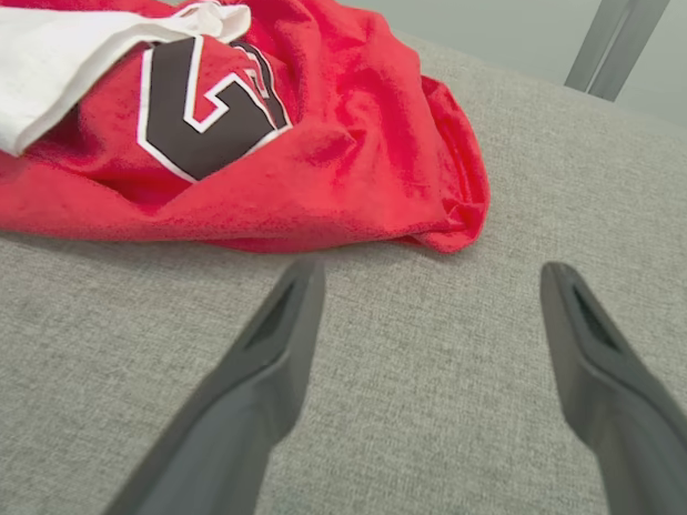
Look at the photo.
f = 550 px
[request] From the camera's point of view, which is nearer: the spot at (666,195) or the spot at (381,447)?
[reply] the spot at (381,447)
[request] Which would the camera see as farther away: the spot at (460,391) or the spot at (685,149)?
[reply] the spot at (685,149)
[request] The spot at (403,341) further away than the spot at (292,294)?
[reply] yes
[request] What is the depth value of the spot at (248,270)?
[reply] roughly 8.0 inches
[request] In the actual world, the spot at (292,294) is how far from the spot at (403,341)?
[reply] roughly 4.0 inches
